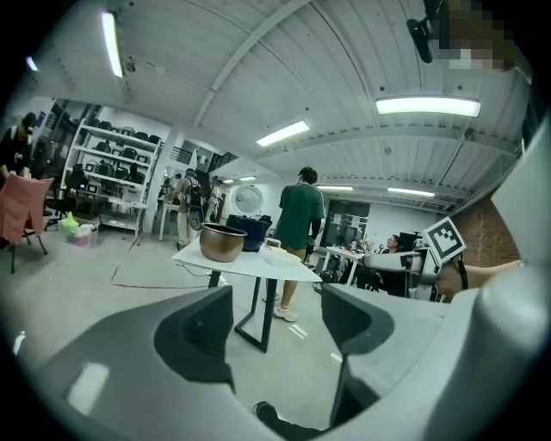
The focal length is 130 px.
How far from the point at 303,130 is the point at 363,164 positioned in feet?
6.61

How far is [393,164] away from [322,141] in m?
1.73

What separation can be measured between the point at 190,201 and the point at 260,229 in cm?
195.3

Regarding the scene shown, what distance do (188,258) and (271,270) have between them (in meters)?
0.38

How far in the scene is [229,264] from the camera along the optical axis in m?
0.54

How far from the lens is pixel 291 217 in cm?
130.2

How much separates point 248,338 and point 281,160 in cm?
419.6

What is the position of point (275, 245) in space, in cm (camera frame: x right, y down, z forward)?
(-1.5, 19.7, 111.5)

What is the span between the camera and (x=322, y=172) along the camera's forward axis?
3.91 m

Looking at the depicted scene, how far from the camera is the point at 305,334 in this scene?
1.01 metres

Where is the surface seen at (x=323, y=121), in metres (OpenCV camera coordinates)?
(0.814, -1.763, 1.878)

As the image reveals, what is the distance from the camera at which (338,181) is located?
3.90 m

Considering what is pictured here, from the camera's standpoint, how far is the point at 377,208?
4.14 metres

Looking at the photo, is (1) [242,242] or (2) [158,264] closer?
(1) [242,242]

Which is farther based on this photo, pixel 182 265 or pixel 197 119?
pixel 197 119

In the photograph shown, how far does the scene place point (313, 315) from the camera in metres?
1.34

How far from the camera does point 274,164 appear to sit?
4247mm

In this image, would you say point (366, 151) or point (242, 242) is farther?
point (366, 151)

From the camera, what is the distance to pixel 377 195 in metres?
3.61

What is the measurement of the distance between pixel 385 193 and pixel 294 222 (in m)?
4.04

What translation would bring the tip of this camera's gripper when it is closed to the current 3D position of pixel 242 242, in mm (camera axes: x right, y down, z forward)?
(-172, 43, 495)

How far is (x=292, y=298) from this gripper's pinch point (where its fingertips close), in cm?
186.4

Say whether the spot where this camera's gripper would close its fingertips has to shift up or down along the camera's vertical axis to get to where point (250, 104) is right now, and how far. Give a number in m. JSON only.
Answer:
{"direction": "up", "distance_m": 2.162}

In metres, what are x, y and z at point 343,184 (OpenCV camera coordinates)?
(2.106, -1.196, 3.795)

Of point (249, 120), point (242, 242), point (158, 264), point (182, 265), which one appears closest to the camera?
point (242, 242)

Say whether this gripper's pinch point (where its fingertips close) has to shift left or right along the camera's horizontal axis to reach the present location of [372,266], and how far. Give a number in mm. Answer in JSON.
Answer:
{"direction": "right", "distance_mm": 158}

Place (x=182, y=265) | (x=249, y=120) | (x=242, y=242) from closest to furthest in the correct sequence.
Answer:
(x=242, y=242) → (x=182, y=265) → (x=249, y=120)
